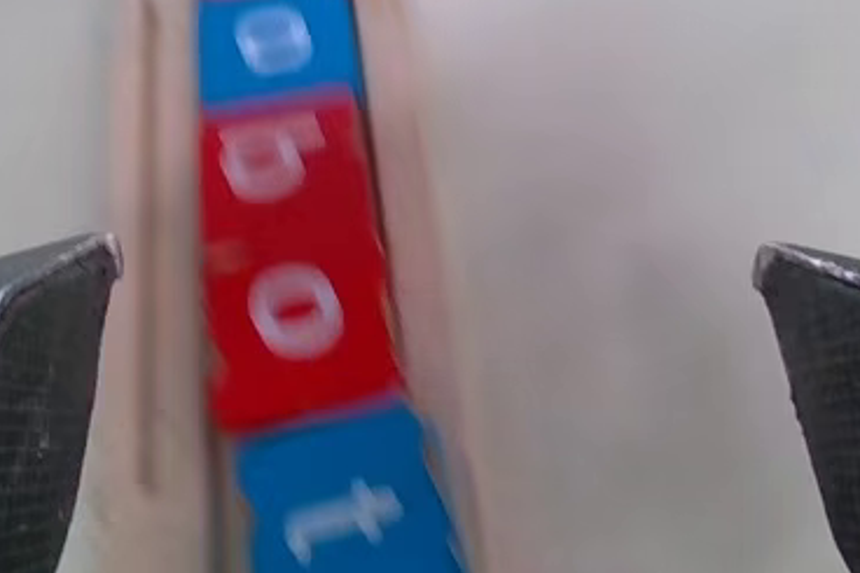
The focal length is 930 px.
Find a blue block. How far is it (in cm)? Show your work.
Location: (356, 555)
Opposite edges: (251, 556), (445, 503)
Size in the image = sqrt((445 - 251)^2 + (556 - 503)^2) = 201 px
Actual size ≈ 2.7 cm
Distance from the camera = focal length * actual size / size in the image = 930 * 2.7 / 201 = 12.5 cm
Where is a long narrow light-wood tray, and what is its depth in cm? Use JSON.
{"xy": [148, 466], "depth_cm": 13.8}
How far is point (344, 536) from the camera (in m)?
0.124
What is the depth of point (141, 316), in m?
0.150
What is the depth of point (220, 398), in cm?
13.6
